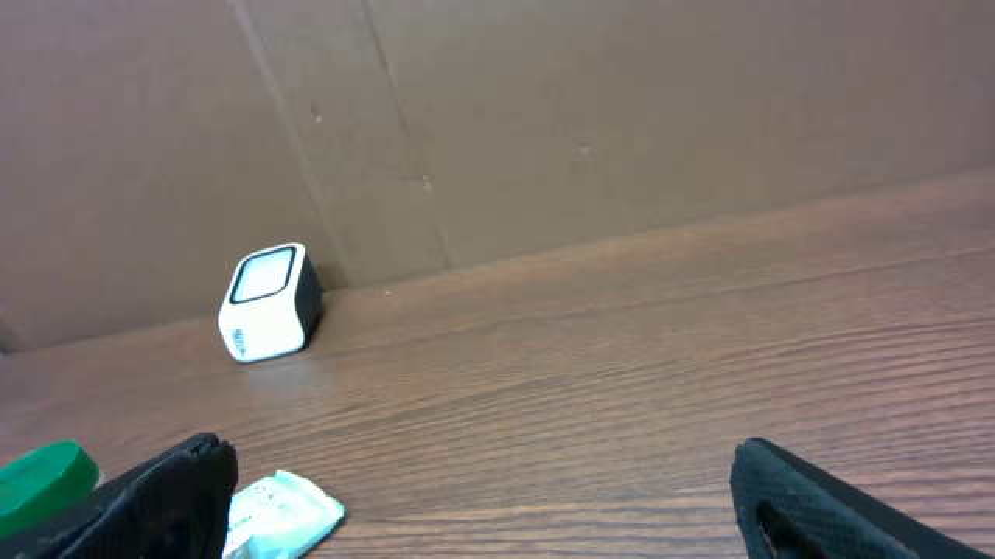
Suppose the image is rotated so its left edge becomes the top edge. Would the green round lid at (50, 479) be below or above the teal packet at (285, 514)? Above
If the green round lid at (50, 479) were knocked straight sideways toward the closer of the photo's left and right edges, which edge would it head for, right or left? Left
